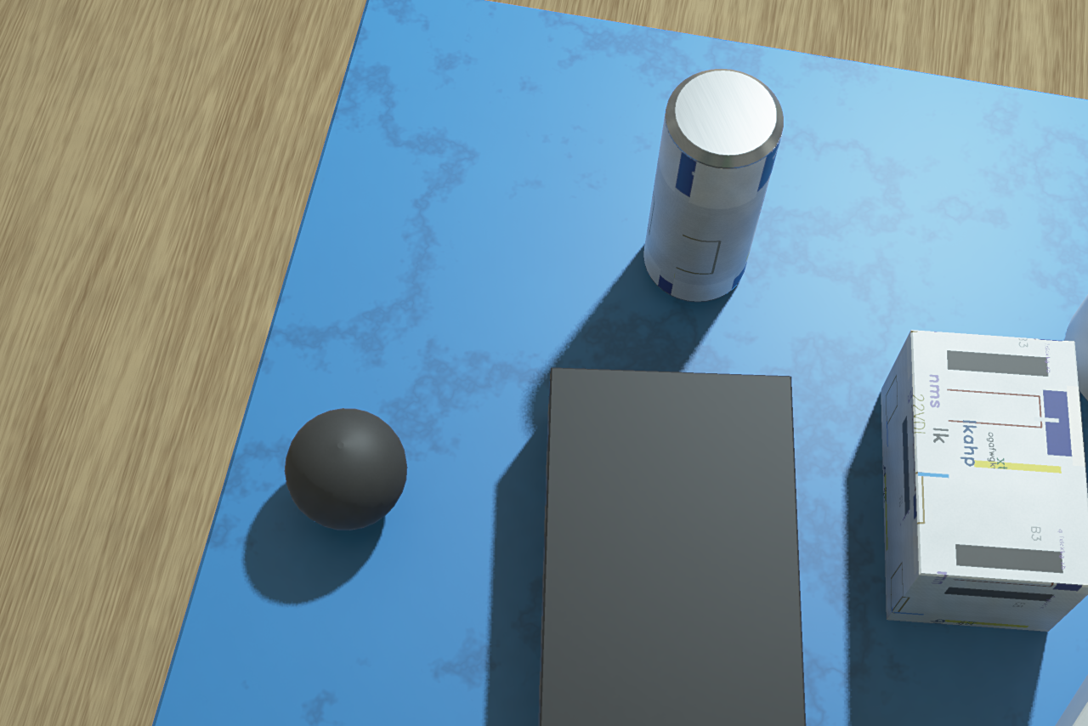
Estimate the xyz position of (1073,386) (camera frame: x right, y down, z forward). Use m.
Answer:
(0.241, 0.011, 0.733)

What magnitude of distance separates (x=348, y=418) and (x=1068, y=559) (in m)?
0.32

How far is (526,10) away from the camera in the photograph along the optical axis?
90.3cm

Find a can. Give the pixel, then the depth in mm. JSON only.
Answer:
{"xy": [711, 182], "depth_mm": 719}

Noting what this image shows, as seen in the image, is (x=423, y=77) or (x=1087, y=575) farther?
(x=423, y=77)

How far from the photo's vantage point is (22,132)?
1856 millimetres

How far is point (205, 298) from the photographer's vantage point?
176.7cm

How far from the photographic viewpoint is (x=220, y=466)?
1.68 metres

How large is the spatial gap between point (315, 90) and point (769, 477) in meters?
1.28

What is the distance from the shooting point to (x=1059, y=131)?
87.5 cm

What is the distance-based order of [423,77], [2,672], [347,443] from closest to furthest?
[347,443]
[423,77]
[2,672]

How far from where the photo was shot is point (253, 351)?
1740 mm

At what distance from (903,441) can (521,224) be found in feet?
0.76

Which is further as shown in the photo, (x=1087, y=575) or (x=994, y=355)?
(x=994, y=355)

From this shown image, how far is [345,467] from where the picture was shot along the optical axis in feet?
2.37

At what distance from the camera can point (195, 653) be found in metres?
0.74

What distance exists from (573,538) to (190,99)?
4.272 ft

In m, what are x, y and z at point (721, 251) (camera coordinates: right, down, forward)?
(0.085, -0.054, 0.775)
